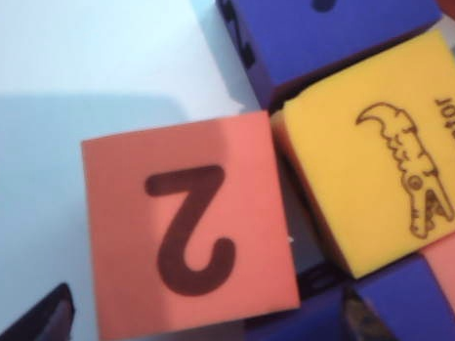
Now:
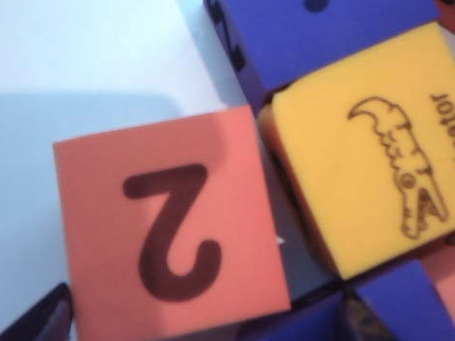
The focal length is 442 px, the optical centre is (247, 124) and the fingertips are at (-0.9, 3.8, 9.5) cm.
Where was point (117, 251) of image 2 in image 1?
[137, 246]
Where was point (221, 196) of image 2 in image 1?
[236, 195]
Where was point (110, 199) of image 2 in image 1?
[133, 197]
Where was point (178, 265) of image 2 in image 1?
[194, 261]
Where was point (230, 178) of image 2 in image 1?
[246, 179]
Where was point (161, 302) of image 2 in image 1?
[177, 296]
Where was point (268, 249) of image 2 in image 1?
[279, 248]
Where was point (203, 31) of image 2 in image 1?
[215, 31]
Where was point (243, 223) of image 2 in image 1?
[257, 220]
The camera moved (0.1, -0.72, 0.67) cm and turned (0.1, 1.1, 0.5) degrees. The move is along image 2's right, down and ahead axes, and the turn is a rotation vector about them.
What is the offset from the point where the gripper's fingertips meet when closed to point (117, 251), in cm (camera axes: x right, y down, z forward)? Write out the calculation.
Same point in image 1: (137, 246)
Lens distortion: small
Without the rotation = (137, 246) rotated by (-0.1, -1.1, -0.5) degrees = (129, 248)
Disparity in x = 129 - 117 = 12 px
Pixels from centre = 129 - 247 = -118 px
Depth = (focal length * move right - pixels from centre * move ahead) / disparity = (442 * 0.1 - (-118) * 0.67) / 12 = (44.2 - (-79.06)) / 12 = 123.26 / 12 = 10.3 cm
Right of the camera = (x - centre x) * depth / focal length = (117 - 247) * 10.3 / 442 = -3.0 cm
Down from the camera = (y - centre y) * depth / focal length = (251 - 124) * 10.3 / 442 = 3.0 cm
From the fingertips = (right, down, depth) - fingertips = (-3.0, 3.0, 10.3) - (-0.9, 3.8, 9.5) = (-2.1, -0.8, 0.8) cm
Would the fingertips close on that exact spot? maybe
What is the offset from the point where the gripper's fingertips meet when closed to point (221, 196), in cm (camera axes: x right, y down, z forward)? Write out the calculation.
Same point in image 1: (236, 195)
Lens distortion: small
Without the rotation = (236, 195) rotated by (-0.1, -1.1, -0.5) degrees = (228, 196)
Disparity in x = 228 - 221 = 7 px, too small to triangulate
Depth ≈ 10.8 cm
Right of the camera = (x - centre x) * depth / focal length = (221 - 247) * 10.8 / 442 = -0.6 cm
Down from the camera = (y - centre y) * depth / focal length = (196 - 124) * 10.8 / 442 = 1.8 cm
From the fingertips = (right, down, depth) - fingertips = (-0.6, 1.8, 10.8) - (-0.9, 3.8, 9.5) = (0.3, -2.0, 1.3) cm
Would the fingertips close on that exact spot? no
